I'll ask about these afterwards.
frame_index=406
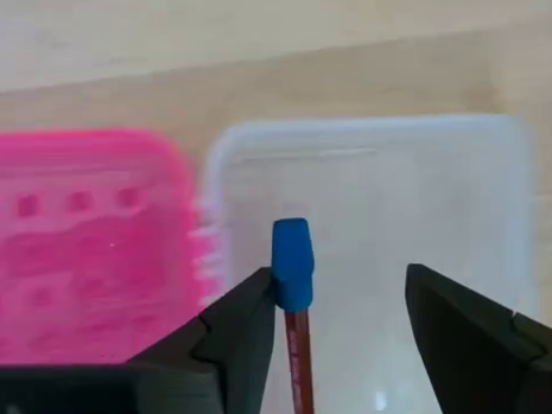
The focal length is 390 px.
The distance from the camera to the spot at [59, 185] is 14cm.
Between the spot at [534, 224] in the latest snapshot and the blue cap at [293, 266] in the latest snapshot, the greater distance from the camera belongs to the spot at [534, 224] in the latest snapshot.
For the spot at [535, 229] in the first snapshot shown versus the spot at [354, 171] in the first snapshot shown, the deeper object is the spot at [535, 229] in the first snapshot shown.
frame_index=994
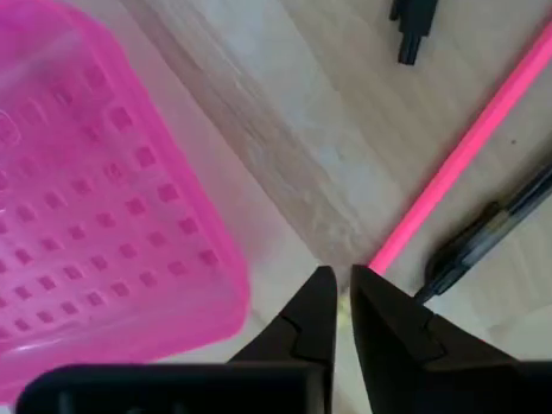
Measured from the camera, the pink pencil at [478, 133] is 13cm away.
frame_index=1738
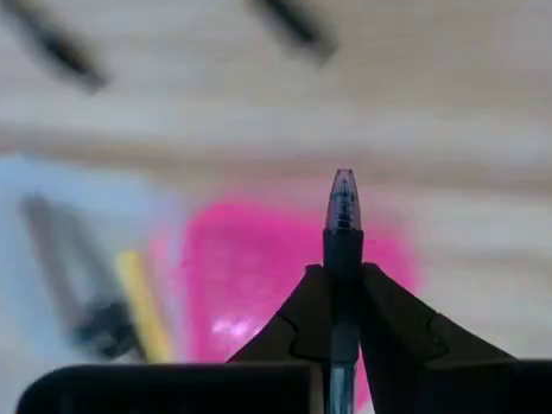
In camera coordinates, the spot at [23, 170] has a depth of 25cm.
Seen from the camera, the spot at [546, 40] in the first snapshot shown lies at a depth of 18cm.
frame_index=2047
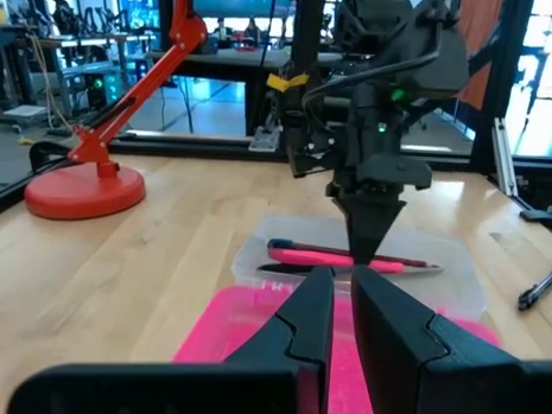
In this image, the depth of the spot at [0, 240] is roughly 47cm.
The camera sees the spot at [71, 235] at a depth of 48cm.
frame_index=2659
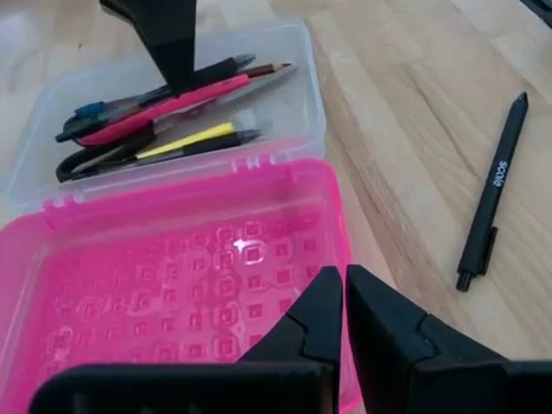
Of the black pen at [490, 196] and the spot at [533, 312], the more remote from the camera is the black pen at [490, 196].
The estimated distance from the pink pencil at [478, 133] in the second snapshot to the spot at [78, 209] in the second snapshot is 16cm.
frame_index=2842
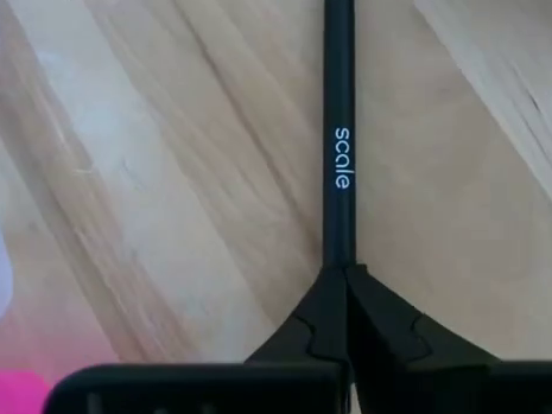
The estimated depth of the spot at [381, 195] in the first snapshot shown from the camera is 17cm.
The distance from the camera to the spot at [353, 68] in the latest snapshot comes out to 9cm.
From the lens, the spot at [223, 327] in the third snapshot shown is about 30cm away.
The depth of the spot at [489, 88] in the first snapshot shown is 18cm.
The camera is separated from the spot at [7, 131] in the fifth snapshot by 37cm.
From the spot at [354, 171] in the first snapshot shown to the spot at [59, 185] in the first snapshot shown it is 11cm.
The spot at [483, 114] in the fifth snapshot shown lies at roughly 25cm from the camera.
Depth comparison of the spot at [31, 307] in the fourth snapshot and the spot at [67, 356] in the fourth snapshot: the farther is the spot at [31, 307] in the fourth snapshot.
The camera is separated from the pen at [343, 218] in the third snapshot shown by 9cm.
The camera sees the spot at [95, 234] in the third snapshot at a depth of 27cm.
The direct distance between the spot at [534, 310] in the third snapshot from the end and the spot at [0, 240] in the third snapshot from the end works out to 58cm.
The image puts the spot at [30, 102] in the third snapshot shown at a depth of 22cm.
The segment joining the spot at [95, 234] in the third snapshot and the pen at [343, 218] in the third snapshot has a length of 23cm.
